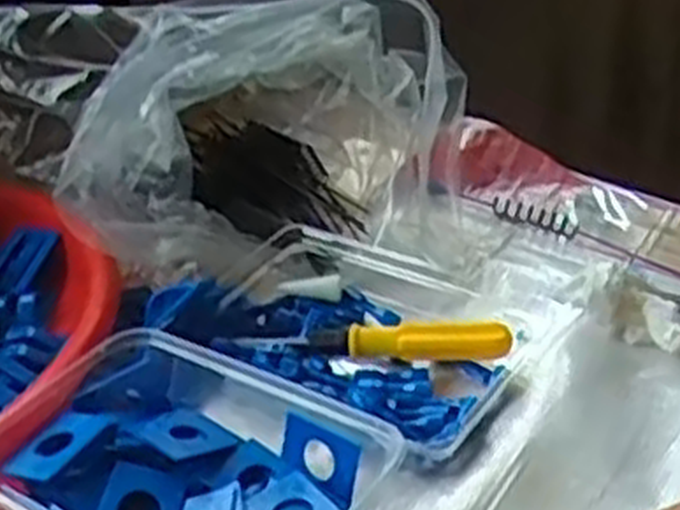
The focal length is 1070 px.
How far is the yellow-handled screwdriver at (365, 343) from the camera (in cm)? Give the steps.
Edges: (215, 341), (514, 341)
Actual span across the view ≈ 15.1 cm
Span in the image = 514 − 215 = 299 px
Depth = focal length × actual span / span in the image = 1070 × 15.1 / 299 = 54.0 cm
